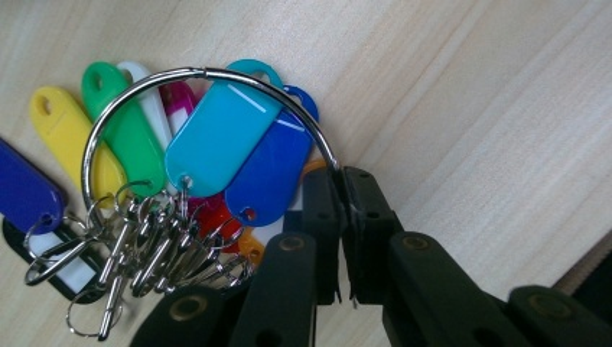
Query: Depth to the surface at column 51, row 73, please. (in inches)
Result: About 4.3 inches.
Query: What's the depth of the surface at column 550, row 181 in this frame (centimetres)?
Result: Somewhere near 10.9 centimetres.
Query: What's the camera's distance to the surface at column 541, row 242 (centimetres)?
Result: 11.4 centimetres or so.
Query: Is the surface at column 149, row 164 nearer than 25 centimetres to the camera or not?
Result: Yes.
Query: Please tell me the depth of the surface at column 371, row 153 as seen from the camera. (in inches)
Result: That's 4.4 inches.
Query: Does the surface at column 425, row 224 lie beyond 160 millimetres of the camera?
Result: No.
